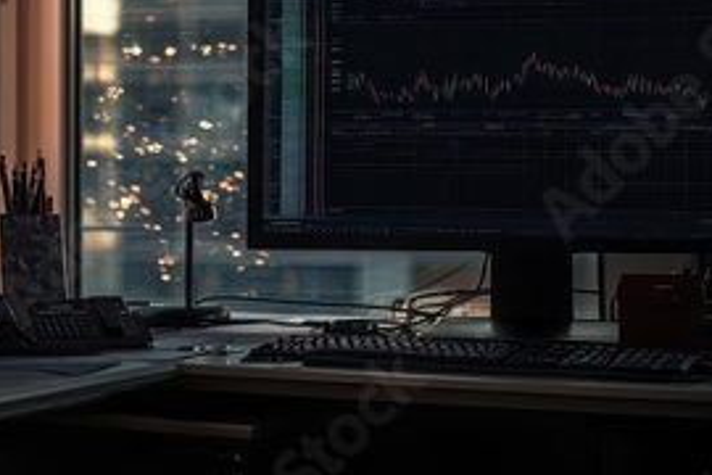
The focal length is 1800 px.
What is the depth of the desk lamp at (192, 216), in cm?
321.1
